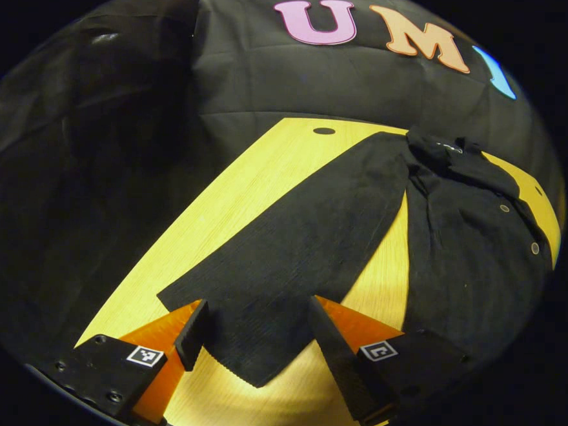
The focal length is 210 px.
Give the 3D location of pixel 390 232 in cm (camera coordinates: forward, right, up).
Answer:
(17.3, 10.1, -1.9)

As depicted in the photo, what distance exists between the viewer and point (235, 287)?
5.35 inches

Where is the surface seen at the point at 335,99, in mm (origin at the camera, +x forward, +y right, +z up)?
(593, 195, 442)

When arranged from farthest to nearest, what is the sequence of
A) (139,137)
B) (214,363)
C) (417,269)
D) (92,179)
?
(139,137) > (92,179) > (417,269) > (214,363)

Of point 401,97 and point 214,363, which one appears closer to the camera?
point 214,363

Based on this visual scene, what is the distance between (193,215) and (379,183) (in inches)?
8.73

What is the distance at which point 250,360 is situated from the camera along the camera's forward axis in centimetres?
9.1

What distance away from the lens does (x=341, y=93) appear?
0.57 m

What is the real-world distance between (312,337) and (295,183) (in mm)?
184

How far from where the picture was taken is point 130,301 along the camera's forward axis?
116mm

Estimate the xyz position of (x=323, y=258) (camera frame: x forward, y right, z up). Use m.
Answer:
(0.155, 0.031, -0.040)

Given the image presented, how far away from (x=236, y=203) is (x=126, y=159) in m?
0.39

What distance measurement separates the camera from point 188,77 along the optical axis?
54.5 cm

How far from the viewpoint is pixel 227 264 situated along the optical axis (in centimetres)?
15.2

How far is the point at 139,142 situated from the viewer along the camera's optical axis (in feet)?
1.34

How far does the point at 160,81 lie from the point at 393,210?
27.25 inches

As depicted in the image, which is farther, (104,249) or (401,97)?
(401,97)

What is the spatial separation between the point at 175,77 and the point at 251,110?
1.072ft

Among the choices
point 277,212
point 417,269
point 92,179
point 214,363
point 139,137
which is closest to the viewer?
point 214,363

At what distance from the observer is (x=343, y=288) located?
13.3 centimetres

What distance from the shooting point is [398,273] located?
13.7 centimetres

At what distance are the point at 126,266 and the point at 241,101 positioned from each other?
74.7 cm

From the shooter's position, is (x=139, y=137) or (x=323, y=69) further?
(x=323, y=69)
